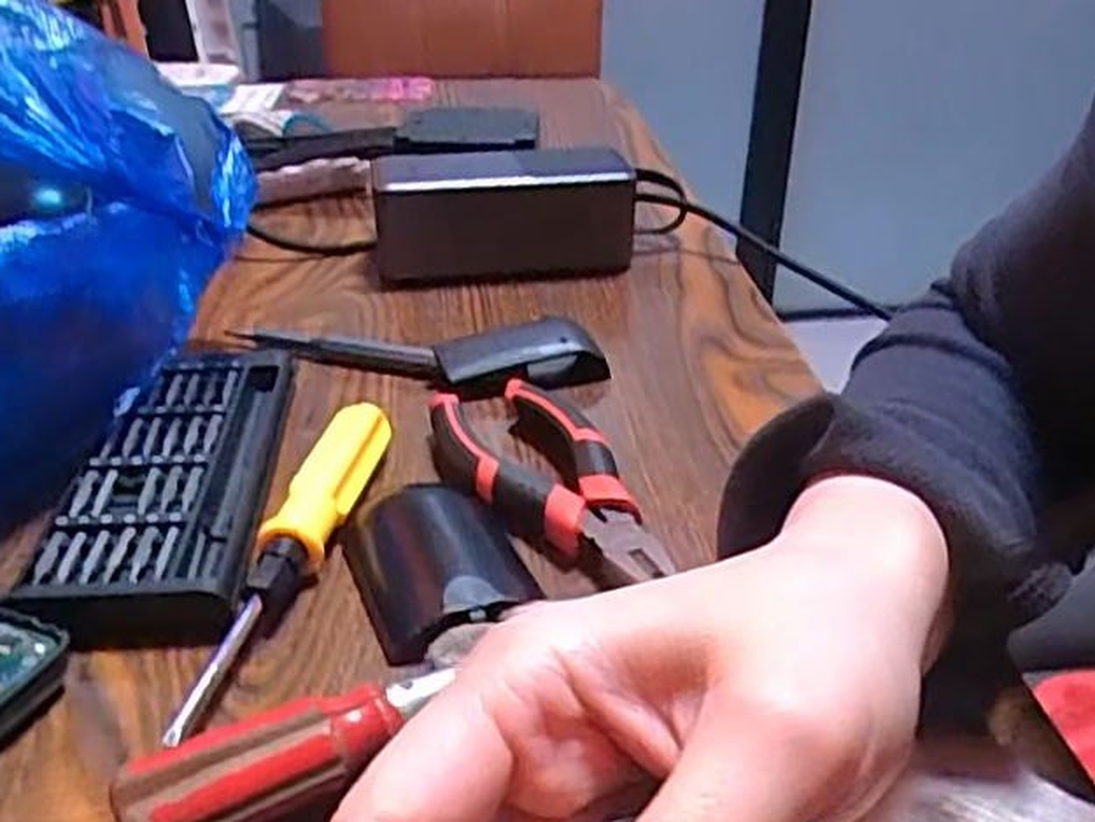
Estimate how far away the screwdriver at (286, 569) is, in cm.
30.9
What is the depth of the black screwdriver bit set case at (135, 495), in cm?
34.3
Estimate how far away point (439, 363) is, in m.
0.425
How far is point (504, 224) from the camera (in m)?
0.495
